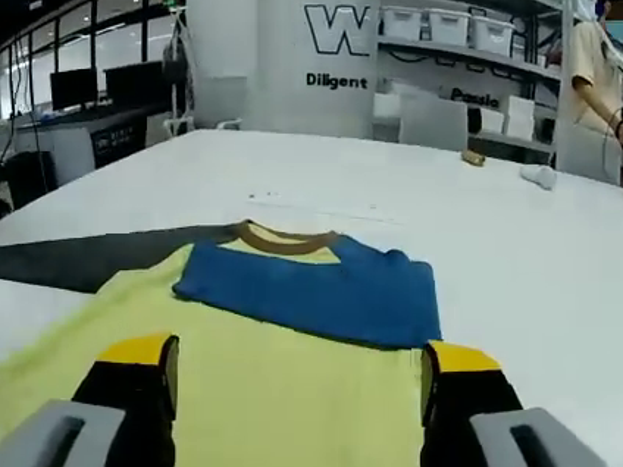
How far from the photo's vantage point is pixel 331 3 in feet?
6.85

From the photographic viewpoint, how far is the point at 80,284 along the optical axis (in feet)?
0.97

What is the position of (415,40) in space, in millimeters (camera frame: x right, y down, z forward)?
(704, -1226, 1650)

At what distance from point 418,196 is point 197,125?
220.5 cm

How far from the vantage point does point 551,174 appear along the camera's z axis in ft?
2.29

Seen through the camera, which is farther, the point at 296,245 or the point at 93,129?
the point at 93,129

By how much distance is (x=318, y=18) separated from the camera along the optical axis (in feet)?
7.11

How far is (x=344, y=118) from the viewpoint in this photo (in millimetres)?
2530

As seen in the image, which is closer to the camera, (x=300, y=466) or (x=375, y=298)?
(x=300, y=466)

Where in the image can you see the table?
[563,247]

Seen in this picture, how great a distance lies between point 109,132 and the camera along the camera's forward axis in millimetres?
1805

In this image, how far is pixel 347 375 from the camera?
239 mm

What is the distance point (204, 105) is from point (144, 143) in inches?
23.25

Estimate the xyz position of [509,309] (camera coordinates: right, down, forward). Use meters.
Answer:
(0.233, 0.094, 0.305)

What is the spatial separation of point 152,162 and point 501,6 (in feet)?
9.37

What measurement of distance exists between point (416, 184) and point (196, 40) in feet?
7.94

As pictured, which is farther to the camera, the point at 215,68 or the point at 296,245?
the point at 215,68

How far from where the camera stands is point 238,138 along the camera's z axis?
3.246ft
